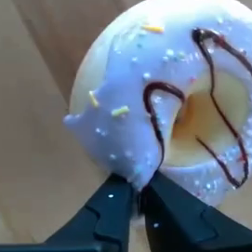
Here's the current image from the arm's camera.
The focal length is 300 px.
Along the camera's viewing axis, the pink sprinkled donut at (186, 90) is 10 cm out.
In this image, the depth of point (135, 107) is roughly 9 cm.
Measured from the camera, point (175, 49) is 9 cm away.
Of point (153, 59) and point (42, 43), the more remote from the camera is point (42, 43).
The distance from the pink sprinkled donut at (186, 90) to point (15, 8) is 7 cm.
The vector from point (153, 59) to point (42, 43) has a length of 5 cm.
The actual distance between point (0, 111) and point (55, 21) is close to 4 cm.
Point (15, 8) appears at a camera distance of 12 cm.
